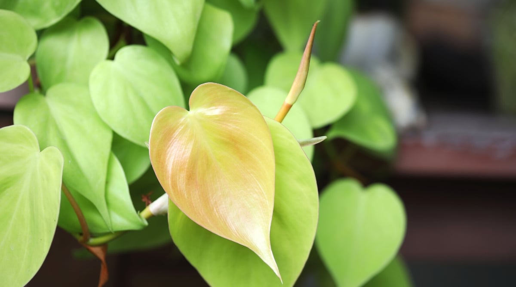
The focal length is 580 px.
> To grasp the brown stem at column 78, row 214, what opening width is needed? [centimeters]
Roughly 0.4 cm.
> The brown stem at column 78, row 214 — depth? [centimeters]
Roughly 32.2 cm.
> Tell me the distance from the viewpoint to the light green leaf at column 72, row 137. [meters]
Roughly 0.328 m.
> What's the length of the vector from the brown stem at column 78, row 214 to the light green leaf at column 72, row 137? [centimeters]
Roughly 4.3 cm.
